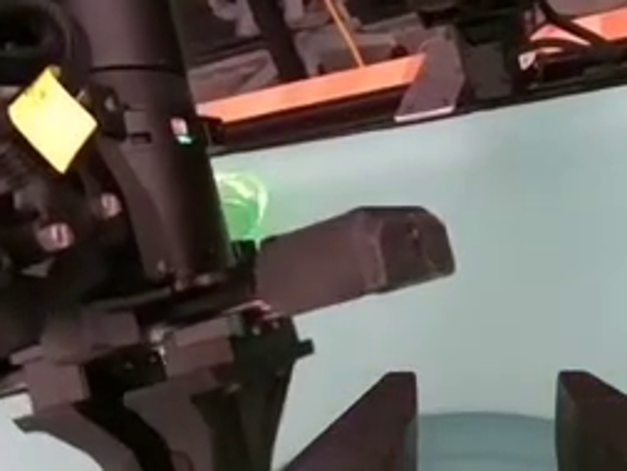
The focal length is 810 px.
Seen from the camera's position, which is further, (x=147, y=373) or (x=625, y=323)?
(x=625, y=323)

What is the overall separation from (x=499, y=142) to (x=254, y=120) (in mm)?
277

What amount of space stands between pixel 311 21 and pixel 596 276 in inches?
96.69

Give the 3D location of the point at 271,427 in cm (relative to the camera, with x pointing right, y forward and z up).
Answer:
(-1.2, 24.0, -5.7)

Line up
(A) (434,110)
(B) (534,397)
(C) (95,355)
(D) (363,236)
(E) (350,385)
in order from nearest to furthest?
(D) (363,236)
(C) (95,355)
(B) (534,397)
(E) (350,385)
(A) (434,110)

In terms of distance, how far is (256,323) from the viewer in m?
0.22

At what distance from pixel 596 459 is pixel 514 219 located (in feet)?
1.39

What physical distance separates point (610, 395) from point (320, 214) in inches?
19.52

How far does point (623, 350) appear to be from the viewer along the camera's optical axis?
37.3 cm

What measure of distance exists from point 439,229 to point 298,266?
0.117ft

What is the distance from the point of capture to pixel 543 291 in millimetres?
430

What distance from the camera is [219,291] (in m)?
0.21

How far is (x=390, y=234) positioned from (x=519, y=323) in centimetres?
25.4

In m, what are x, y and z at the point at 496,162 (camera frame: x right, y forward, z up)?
(0.129, 0.553, 0.051)

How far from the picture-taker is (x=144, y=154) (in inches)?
8.19

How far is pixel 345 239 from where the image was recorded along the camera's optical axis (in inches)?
7.42

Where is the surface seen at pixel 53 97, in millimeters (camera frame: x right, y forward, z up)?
(-62, 202, 33)

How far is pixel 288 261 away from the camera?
0.652 feet

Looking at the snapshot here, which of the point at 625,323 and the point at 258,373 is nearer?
the point at 258,373

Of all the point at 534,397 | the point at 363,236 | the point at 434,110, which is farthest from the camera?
the point at 434,110

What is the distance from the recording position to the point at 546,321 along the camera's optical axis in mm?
411

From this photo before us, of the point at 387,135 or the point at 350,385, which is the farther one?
the point at 387,135

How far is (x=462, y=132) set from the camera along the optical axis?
1.978ft
